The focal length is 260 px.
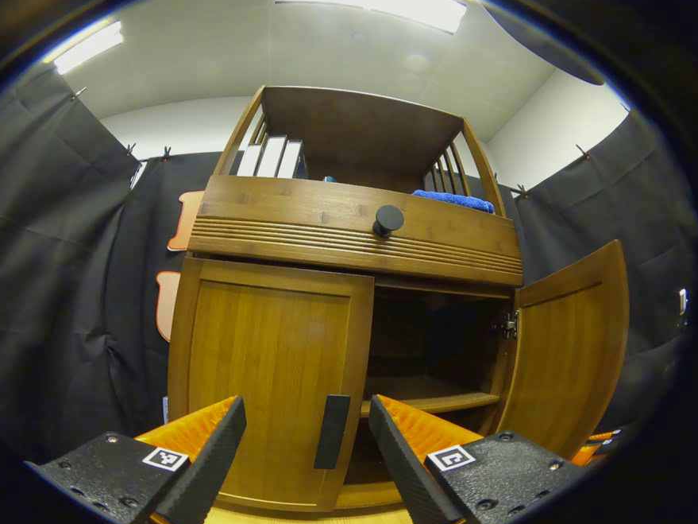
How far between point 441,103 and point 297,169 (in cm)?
213.3

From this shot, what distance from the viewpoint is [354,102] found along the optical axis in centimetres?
62.1

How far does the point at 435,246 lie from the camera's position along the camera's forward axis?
1.272ft

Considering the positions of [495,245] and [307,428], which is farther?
[495,245]

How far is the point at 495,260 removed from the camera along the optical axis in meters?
0.40

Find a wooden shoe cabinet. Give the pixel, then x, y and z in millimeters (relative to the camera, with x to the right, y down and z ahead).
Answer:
(351, 231), at (4, -50, 368)

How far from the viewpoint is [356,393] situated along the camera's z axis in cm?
30.4

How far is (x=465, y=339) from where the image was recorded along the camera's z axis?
0.52m

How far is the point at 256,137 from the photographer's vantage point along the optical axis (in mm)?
556

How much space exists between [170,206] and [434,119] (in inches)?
42.53

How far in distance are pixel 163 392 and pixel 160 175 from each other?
1124mm

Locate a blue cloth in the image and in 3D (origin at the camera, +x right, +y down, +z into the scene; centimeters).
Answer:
(453,199), at (21.2, -14.0, 46.5)

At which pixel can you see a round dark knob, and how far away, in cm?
(388,219), 34.5 cm

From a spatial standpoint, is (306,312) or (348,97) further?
(348,97)

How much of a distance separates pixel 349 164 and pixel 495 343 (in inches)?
31.27

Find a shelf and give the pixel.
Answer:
(431,397)

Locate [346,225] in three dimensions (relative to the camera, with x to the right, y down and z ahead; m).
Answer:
(-0.003, -0.061, 0.371)

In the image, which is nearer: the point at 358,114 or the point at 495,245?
the point at 495,245

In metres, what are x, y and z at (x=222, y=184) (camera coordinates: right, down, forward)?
(-0.202, -0.150, 0.364)

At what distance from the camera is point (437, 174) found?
2.740ft

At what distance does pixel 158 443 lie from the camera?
58 mm
